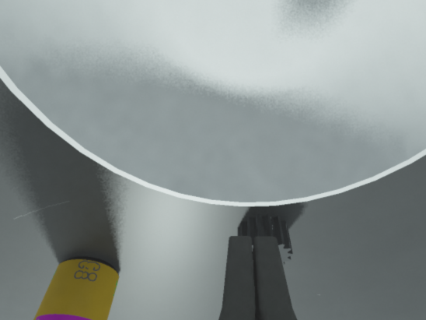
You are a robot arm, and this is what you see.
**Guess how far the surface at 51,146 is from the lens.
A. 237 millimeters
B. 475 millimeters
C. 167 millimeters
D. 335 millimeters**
C

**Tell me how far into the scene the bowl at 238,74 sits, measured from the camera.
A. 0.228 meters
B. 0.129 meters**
B

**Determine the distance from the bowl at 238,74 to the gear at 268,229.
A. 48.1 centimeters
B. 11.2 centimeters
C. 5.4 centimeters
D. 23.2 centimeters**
B

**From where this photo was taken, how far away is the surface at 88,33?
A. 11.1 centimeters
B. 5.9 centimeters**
A

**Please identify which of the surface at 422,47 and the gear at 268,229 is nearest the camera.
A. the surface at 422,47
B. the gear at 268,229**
A

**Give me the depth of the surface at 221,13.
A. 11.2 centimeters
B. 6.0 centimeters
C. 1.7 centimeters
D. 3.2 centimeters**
A

